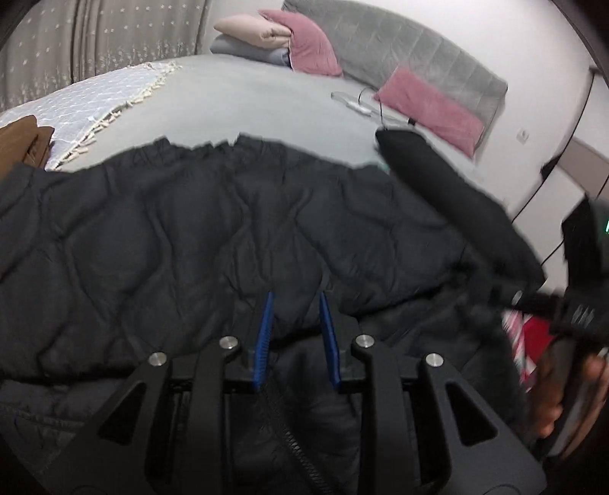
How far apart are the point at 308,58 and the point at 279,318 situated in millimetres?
1562

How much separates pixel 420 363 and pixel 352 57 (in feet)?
5.979

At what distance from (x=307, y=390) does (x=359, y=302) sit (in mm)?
93

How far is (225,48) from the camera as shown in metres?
1.160

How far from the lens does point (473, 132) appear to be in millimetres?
1011

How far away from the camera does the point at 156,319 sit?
0.512 ft

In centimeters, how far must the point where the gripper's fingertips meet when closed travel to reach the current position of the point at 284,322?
6.3

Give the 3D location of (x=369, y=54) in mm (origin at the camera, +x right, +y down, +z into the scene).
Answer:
(509, -1302, 1182)

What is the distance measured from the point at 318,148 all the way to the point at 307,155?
0.348 feet

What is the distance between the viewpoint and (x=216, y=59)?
1004mm

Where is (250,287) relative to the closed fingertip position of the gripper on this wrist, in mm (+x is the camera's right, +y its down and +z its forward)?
(-41, 6, 71)

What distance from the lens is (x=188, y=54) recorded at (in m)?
1.663

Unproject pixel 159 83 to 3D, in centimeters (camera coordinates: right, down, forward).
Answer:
(-49.7, -57.3, 59.4)

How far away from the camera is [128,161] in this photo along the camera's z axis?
0.265 m

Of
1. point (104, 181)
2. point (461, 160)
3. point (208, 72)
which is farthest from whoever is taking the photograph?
point (461, 160)

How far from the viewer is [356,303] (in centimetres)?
20.6

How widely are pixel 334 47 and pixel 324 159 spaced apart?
156.0cm

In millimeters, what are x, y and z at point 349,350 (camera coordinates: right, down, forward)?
(19, 39, 75)

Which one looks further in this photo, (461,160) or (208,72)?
(461,160)

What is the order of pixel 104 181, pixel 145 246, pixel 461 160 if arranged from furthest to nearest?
pixel 461 160
pixel 104 181
pixel 145 246

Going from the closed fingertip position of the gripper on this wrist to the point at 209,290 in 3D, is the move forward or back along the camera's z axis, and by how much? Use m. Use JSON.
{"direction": "forward", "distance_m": 0.057}

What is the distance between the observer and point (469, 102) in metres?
1.033

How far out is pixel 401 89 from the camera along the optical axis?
1.070 metres

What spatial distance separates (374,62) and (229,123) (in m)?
1.395

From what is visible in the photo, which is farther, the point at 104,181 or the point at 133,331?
the point at 104,181

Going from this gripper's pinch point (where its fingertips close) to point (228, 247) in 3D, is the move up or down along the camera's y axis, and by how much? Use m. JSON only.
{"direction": "up", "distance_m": 0.029}
